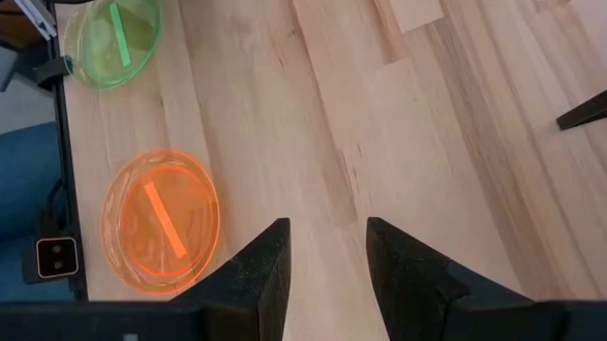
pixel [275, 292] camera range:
7 centimetres
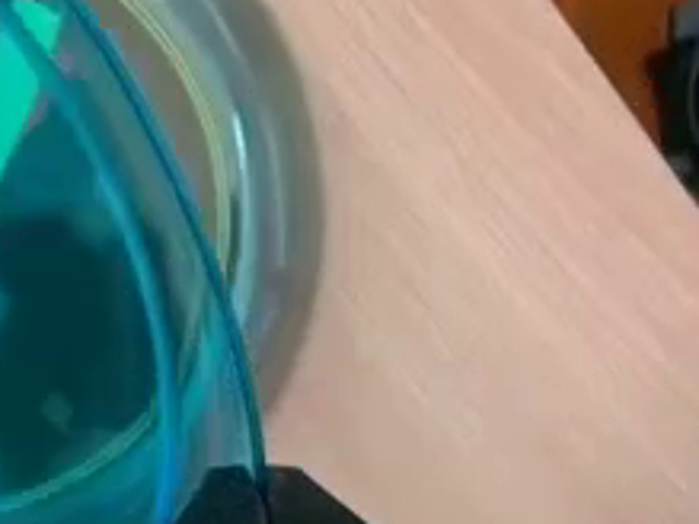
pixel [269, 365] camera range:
23 centimetres
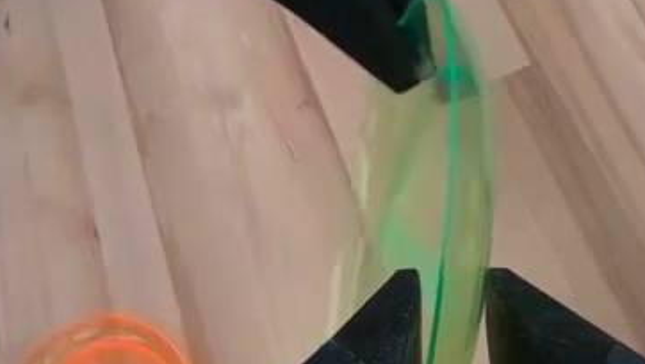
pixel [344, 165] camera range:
38 centimetres
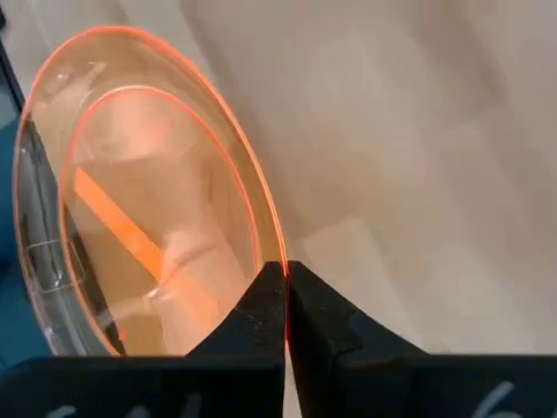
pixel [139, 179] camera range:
13 centimetres
